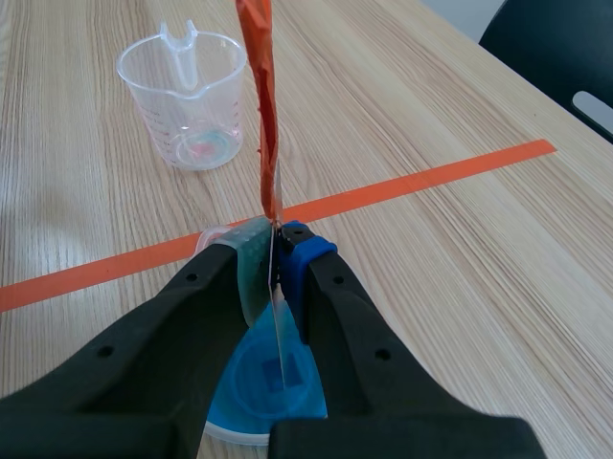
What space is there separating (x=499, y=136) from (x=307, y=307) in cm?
36.1

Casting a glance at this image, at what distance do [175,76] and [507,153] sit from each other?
312mm

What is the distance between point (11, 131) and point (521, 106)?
53.9 cm

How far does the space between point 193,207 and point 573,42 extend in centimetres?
58.0

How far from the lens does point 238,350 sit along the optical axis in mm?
230

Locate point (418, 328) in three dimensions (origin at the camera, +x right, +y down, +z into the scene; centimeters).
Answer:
(7.1, 6.8, 25.2)

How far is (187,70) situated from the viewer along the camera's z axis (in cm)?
28.9

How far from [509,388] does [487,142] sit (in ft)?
0.800

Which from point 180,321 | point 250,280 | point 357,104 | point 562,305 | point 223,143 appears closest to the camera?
point 180,321

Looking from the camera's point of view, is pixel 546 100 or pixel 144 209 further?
pixel 546 100

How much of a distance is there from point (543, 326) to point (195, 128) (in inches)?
11.64

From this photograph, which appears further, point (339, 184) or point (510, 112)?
point (510, 112)

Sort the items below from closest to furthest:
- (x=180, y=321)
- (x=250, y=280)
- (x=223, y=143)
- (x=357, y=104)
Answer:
1. (x=180, y=321)
2. (x=250, y=280)
3. (x=223, y=143)
4. (x=357, y=104)

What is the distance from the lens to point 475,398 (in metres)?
0.226

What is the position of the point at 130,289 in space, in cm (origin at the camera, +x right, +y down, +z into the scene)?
(-13.0, 4.4, 26.5)

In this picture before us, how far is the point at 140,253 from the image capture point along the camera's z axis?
283mm

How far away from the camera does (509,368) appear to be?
237mm

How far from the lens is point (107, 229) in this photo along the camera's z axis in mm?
296

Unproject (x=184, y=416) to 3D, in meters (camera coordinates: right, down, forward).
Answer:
(-0.028, 0.041, 0.080)

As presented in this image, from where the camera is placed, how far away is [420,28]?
53.2 centimetres

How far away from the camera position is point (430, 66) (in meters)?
0.468

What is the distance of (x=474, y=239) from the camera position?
0.299 meters

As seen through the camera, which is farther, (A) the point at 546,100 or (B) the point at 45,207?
(A) the point at 546,100
